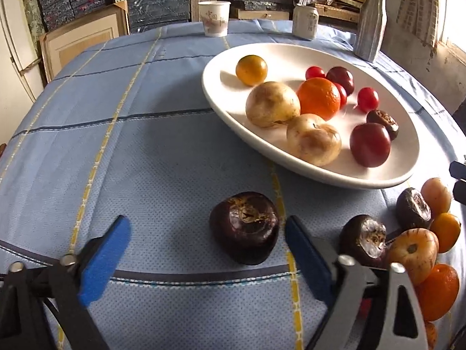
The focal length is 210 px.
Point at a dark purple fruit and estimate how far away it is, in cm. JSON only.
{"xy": [245, 233], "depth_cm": 10.1}
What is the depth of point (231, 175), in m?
0.161
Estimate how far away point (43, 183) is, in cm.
16.2
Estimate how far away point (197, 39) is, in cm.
40.3
